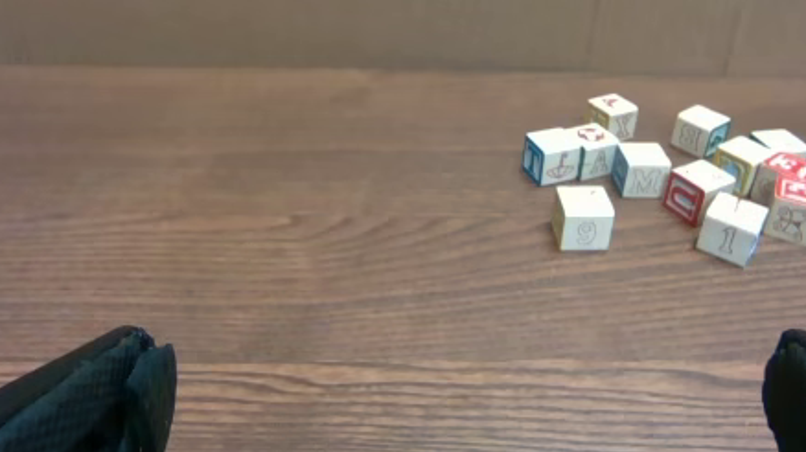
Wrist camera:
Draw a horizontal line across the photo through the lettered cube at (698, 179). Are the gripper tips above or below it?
Below
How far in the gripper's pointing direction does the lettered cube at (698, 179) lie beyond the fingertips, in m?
0.272 meters
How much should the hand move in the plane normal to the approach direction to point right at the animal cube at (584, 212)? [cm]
8.1 centimeters to the right, 11.9 centimeters down
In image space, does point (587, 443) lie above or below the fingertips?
Below
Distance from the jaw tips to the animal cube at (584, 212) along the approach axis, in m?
0.237 meters
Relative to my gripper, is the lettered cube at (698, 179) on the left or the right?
Right
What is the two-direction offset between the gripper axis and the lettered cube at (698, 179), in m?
0.163 meters to the right, 0.115 meters down
